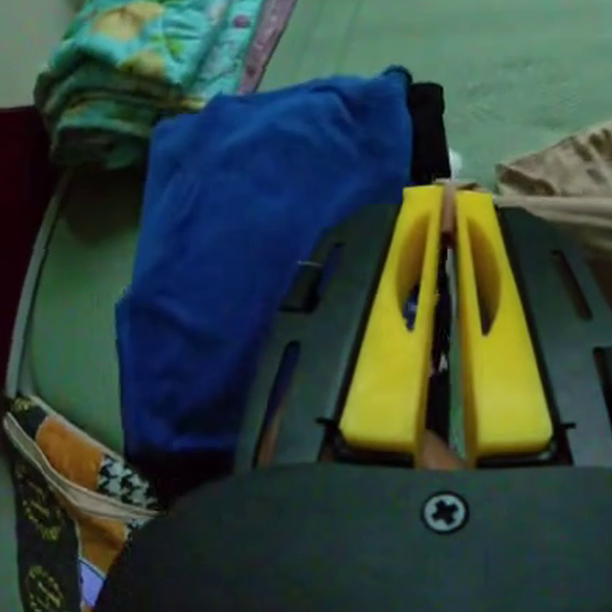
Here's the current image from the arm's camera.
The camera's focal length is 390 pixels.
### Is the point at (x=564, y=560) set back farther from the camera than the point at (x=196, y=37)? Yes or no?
no

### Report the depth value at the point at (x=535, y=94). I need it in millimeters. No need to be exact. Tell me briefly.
Around 425 millimetres.

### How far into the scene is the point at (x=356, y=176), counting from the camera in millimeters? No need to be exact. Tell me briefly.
Looks like 379 millimetres.

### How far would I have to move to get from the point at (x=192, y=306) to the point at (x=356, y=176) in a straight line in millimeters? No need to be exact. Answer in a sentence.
The distance is about 211 millimetres.

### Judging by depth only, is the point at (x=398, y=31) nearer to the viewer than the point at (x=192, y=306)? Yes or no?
no

